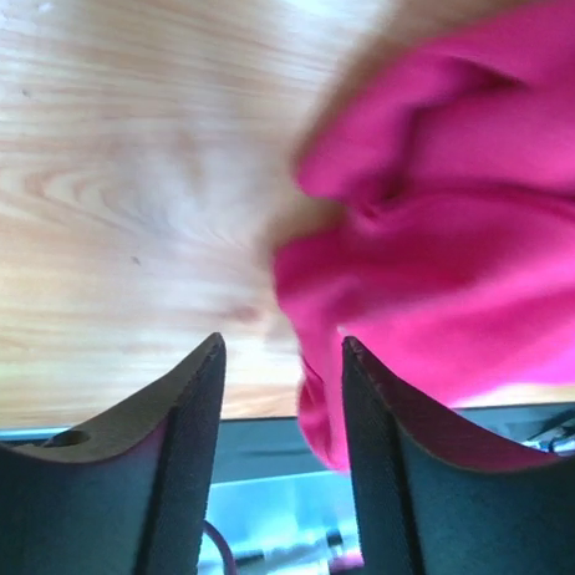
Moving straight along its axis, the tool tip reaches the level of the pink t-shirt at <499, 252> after 1.1 cm.
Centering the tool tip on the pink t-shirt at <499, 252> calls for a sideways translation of 6.0 cm to the right.
